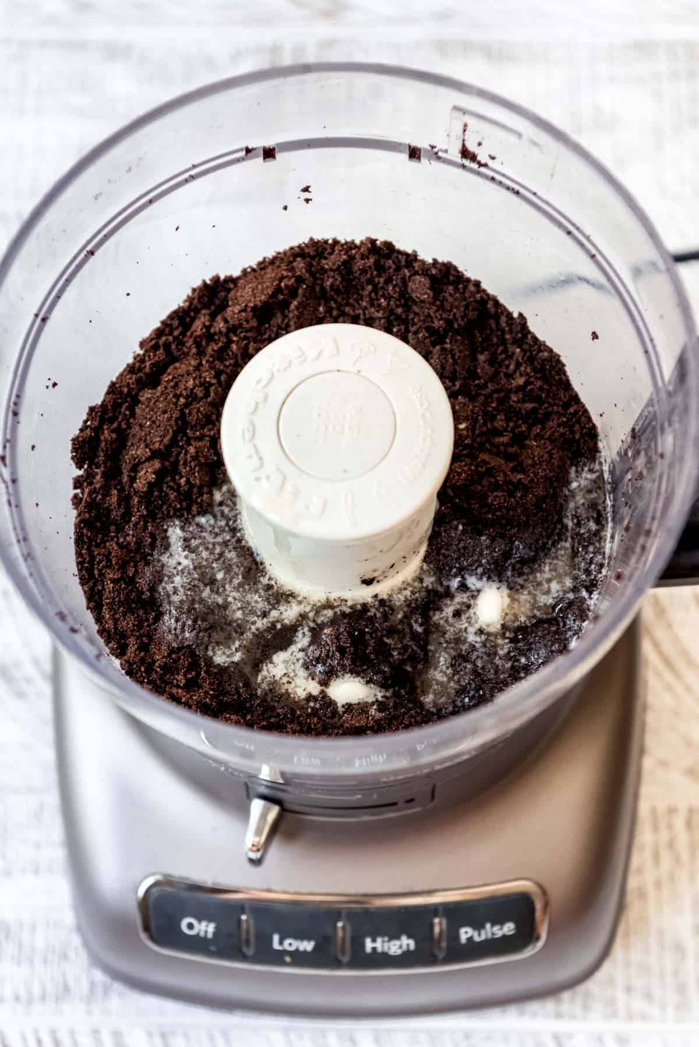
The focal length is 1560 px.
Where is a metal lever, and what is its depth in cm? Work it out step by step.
Pixel: (260, 827)
Opposite edges: (251, 860), (267, 800)
Size in pixels = √((267 − 251)² + (860 − 800)²) = 62 px
Physical size ≈ 2.1 cm
Distance = focal length × physical size / size in pixels = 1560 × 2.1 / 62 = 52.8 cm
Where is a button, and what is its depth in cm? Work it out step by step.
Pixel: (193, 922)
Opposite edges: (147, 906), (239, 937)
Size in pixels = √((239 − 147)² + (937 − 906)²) = 97 px
Physical size ≈ 3.4 cm
Distance = focal length × physical size / size in pixels = 1560 × 3.4 / 97 = 54.7 cm
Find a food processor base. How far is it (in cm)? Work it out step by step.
Pixel: (351, 856)
Opposite edges: (70, 865), (628, 852)
Size in pixels = √((628 − 70)² + (865 − 852)²) = 558 px
Physical size ≈ 19.7 cm
Distance = focal length × physical size / size in pixels = 1560 × 19.7 / 558 = 55.1 cm
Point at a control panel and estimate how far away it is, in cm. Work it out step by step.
Pixel: (343, 926)
Opposite edges: (141, 922), (547, 926)
Size in pixels = √((547 − 141)² + (926 − 922)²) = 406 px
Physical size ≈ 14.0 cm
Distance = focal length × physical size / size in pixels = 1560 × 14.0 / 406 = 53.8 cm
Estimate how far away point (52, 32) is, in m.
0.72
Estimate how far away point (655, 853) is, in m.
0.62
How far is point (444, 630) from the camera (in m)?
0.51
